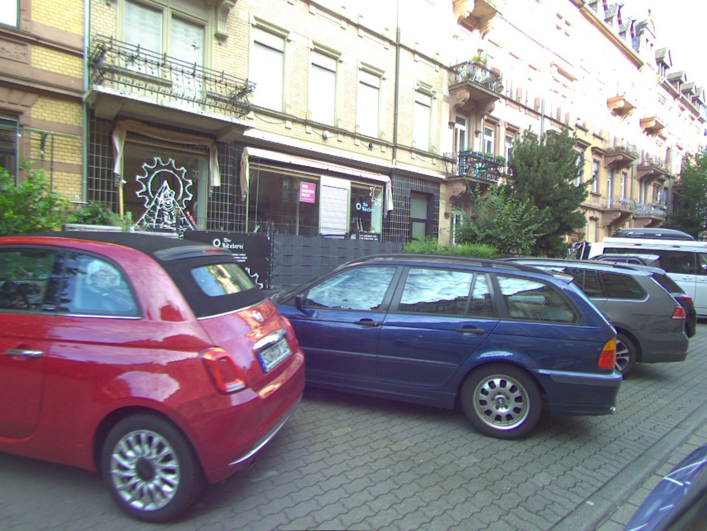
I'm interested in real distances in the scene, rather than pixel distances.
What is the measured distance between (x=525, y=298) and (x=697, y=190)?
44.6 meters

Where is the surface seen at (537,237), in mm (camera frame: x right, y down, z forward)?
(6776, -991, 16650)

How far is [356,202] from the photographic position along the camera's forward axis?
18.7 m

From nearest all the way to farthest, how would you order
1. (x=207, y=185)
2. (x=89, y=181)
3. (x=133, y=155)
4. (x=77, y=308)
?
(x=77, y=308)
(x=89, y=181)
(x=207, y=185)
(x=133, y=155)

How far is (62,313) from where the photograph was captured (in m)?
2.48

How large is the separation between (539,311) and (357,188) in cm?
1501

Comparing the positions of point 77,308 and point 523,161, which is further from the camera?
point 523,161

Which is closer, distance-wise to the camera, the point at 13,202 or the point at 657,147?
the point at 13,202

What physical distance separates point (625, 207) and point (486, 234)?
18.8 m

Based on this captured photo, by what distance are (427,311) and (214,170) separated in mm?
8130

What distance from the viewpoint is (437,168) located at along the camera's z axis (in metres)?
18.0

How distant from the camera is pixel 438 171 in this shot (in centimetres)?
1811

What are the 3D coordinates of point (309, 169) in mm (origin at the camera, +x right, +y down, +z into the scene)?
(-1421, -2921, 13838)

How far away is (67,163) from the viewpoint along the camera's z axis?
934cm

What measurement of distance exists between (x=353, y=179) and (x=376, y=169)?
3.91ft

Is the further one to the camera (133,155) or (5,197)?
(133,155)

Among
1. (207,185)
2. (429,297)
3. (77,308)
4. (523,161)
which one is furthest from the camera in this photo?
(523,161)

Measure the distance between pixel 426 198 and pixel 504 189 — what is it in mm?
4061

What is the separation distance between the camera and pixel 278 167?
13.1 m

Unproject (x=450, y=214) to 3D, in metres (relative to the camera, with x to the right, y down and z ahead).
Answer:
(4.09, -2.07, 18.84)

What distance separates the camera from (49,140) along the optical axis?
29.9ft

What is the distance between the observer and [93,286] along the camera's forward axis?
257 centimetres

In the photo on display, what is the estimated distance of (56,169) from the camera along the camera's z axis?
30.2 feet
